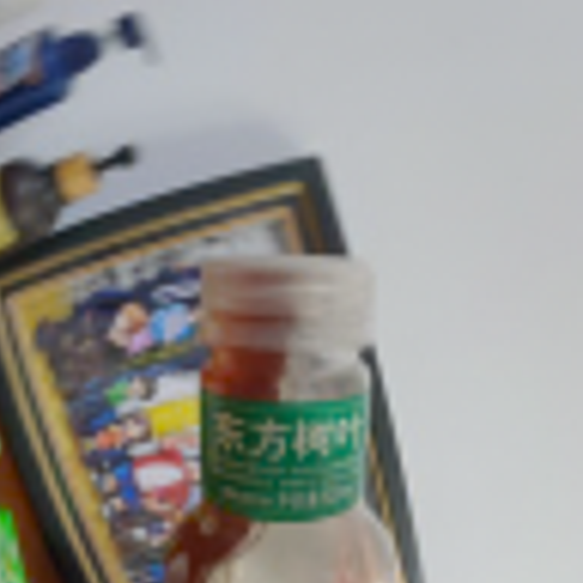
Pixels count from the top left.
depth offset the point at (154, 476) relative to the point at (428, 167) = -8 cm
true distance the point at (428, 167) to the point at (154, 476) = 40 cm
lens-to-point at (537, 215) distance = 53 cm
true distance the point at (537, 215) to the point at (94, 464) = 51 cm
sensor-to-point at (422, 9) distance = 52 cm
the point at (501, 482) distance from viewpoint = 53 cm
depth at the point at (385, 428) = 46 cm
